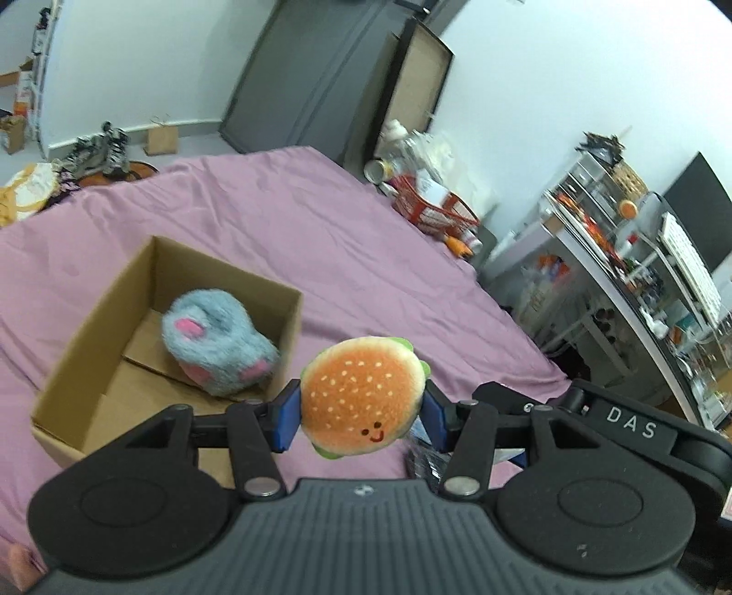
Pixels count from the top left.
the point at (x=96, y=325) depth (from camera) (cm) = 18.7
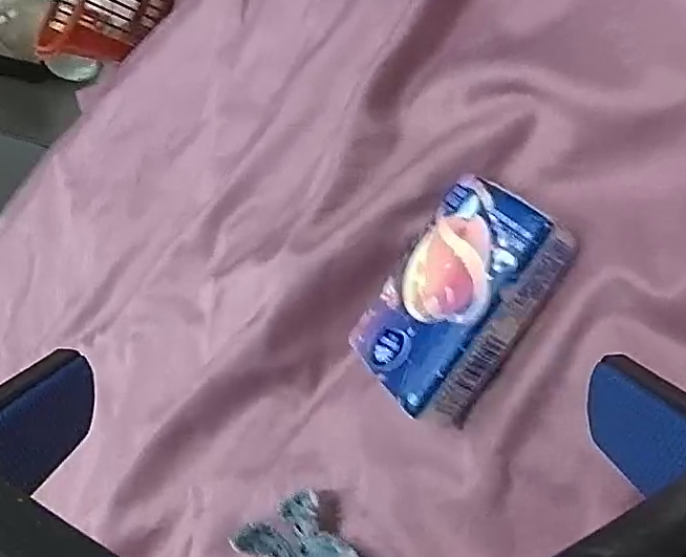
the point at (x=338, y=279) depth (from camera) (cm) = 28.4
